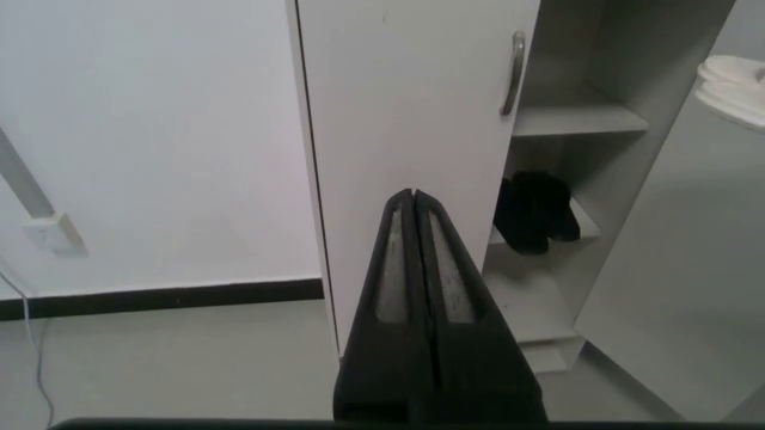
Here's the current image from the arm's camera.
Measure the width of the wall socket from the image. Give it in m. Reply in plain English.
I'd say 0.084 m.

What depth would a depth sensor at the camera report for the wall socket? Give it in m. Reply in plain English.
Its depth is about 0.788 m.

